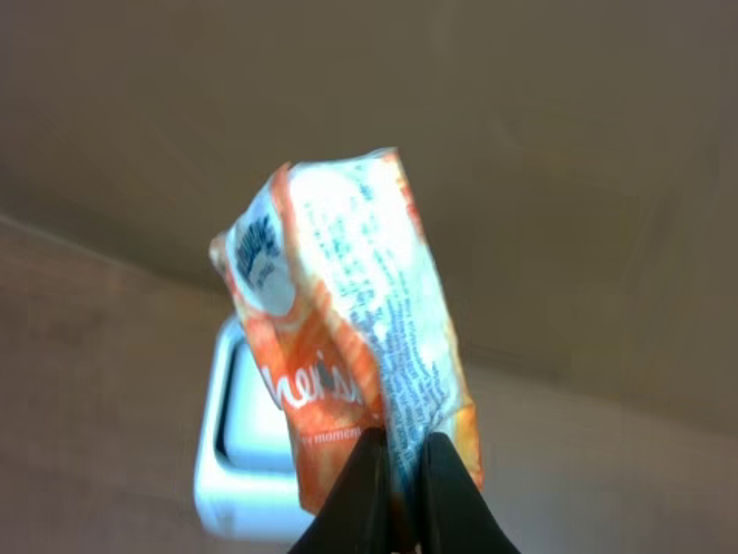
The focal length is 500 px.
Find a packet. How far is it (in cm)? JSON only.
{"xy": [321, 260], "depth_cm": 8.4}
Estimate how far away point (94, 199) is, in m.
0.408
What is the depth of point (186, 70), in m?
0.275
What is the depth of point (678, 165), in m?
0.246
